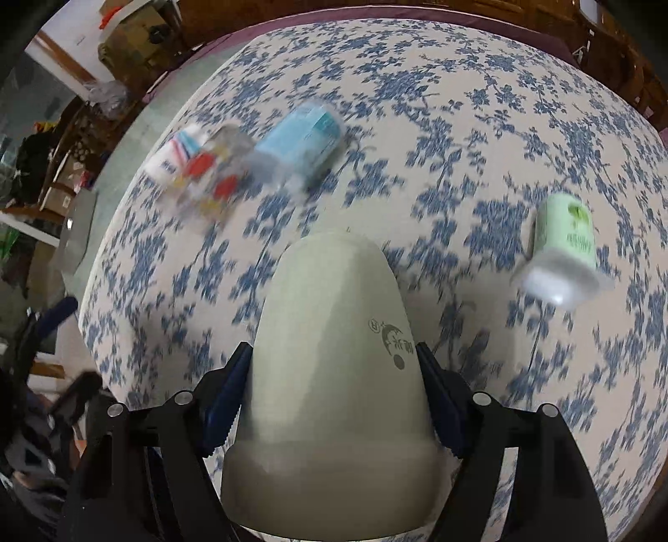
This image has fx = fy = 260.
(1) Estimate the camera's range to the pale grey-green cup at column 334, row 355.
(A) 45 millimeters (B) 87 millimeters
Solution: B
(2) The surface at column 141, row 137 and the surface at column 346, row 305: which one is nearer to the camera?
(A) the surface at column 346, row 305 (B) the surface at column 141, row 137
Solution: A
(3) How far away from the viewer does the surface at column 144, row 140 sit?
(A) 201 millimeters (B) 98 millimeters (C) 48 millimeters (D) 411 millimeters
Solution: D
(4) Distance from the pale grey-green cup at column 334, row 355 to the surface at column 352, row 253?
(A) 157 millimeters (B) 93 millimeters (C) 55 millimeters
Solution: C
